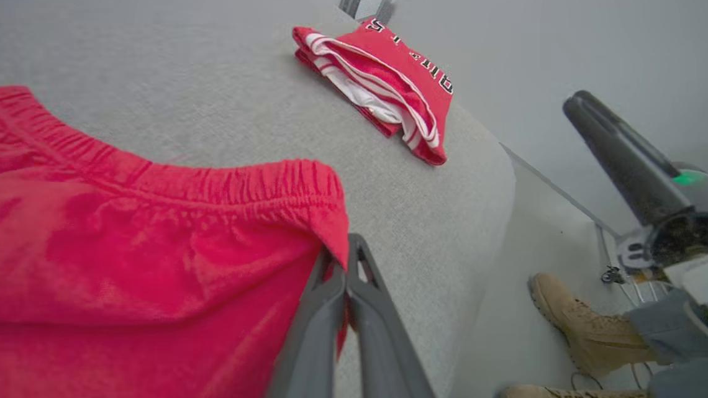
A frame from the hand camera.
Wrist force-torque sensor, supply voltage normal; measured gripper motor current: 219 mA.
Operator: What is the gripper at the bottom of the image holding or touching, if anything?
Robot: Red fabric.
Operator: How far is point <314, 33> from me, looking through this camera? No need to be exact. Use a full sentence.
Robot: The camera sees point <314, 33> at a depth of 29 centimetres.
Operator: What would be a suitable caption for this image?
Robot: Robot gripper handling red fabric on a grey surface
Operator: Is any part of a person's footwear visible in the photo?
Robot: Yes, a tan boot.
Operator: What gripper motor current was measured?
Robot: The measured gripper motor current was 219 mA.
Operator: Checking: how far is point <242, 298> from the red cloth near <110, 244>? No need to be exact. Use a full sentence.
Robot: The Euclidean distance from point <242, 298> to the red cloth near <110, 244> measures 6 centimetres.
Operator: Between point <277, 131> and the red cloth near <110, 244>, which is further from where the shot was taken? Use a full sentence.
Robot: As for the red cloth near <110, 244> and point <277, 131>, the farther away is point <277, 131>.
